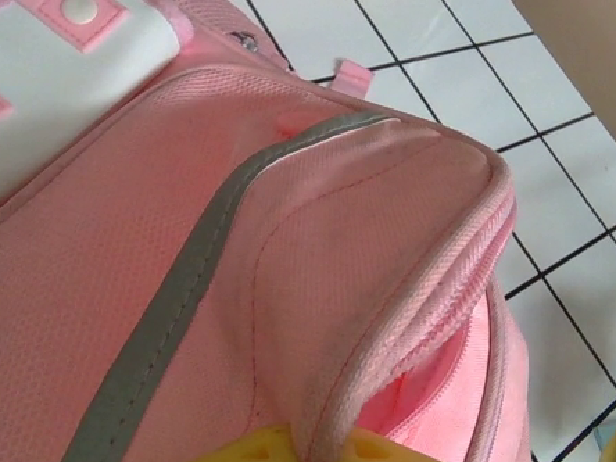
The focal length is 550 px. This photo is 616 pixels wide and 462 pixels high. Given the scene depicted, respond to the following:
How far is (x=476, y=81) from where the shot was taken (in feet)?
1.586

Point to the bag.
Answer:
(201, 267)

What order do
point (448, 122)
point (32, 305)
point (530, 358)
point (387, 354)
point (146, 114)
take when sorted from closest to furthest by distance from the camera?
1. point (387, 354)
2. point (32, 305)
3. point (146, 114)
4. point (530, 358)
5. point (448, 122)

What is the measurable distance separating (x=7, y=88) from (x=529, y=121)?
16.72 inches

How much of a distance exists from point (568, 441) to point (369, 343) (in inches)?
13.30

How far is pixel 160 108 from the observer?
0.201 metres

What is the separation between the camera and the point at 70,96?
197 mm

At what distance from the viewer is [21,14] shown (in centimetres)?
20.5

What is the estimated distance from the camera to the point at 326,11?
0.446 m

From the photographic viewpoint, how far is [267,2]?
1.388ft

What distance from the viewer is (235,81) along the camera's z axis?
21.3 cm

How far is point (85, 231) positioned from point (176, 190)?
3.1 centimetres

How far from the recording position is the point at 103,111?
20.3cm

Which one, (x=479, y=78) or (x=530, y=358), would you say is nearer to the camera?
(x=530, y=358)

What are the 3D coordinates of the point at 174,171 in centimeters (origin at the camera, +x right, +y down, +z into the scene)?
(-4.5, -2.0, 18.4)

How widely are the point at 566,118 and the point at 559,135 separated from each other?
0.088 feet

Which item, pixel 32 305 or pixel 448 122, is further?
pixel 448 122

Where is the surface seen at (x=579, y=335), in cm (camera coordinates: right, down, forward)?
(19.6, 7.6, 39.7)
